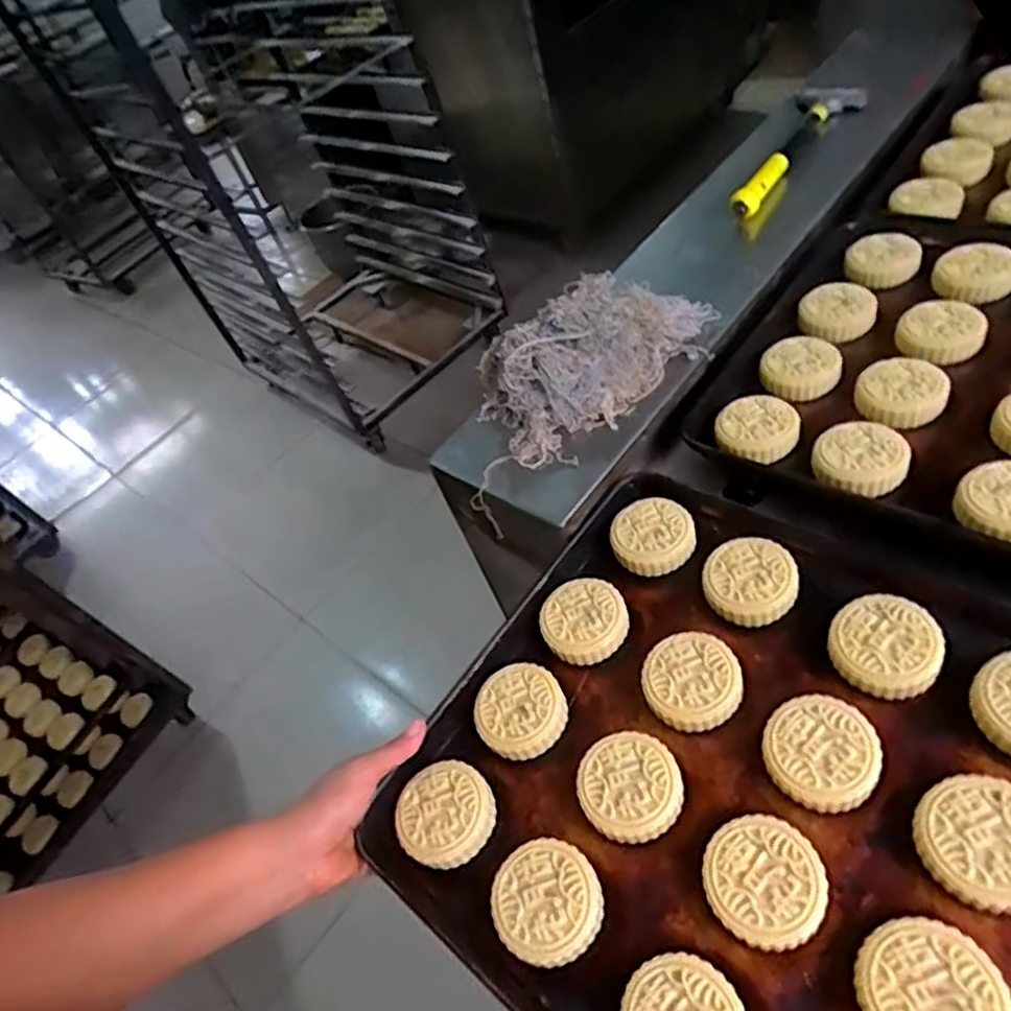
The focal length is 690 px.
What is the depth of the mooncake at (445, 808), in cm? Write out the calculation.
Endpoints: (445, 760), (445, 870)
Real size: about 8.2 cm
Size in pixels = 870 - 760 = 110 px
Depth = focal length * real size / size in pixels = 690 * 8.2 / 110 = 51.4 cm
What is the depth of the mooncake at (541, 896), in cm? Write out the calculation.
Endpoints: (547, 838), (547, 969)
Real size: about 8.9 cm
Size in pixels = 969 - 838 = 131 px
Depth = focal length * real size / size in pixels = 690 * 8.9 / 131 = 46.9 cm
